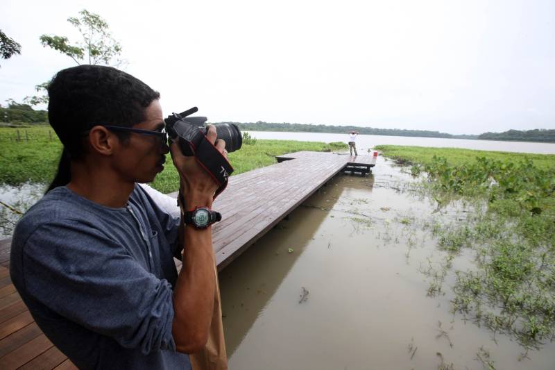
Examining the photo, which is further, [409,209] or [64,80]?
[409,209]

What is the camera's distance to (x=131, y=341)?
0.59 metres

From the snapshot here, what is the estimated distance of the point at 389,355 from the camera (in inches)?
84.6

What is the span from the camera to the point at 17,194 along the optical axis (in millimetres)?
4812

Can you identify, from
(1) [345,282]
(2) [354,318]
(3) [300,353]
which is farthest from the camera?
(1) [345,282]

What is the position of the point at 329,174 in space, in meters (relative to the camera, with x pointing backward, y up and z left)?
(-6.95, 0.28, -1.40)

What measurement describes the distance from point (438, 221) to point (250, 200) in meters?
3.87

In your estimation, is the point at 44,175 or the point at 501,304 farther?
the point at 44,175

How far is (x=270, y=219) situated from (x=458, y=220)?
4.26 metres

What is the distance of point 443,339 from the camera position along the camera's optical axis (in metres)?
2.31

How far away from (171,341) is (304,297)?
2.34m

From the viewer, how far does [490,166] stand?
33.7 feet

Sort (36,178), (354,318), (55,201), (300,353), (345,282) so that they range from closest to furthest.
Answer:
(55,201), (300,353), (354,318), (345,282), (36,178)

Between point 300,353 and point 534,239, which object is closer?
point 300,353

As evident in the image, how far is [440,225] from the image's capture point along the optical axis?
4.87 metres

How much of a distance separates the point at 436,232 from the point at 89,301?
17.0ft

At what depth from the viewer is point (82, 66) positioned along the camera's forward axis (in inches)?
26.1

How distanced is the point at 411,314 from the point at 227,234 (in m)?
2.08

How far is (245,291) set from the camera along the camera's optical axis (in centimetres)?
285

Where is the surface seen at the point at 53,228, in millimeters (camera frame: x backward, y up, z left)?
(-543, -91, 477)

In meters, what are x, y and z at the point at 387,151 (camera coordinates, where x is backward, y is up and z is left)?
(-19.09, 2.49, -8.21)

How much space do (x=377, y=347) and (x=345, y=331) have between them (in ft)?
0.95

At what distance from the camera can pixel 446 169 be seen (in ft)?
30.3
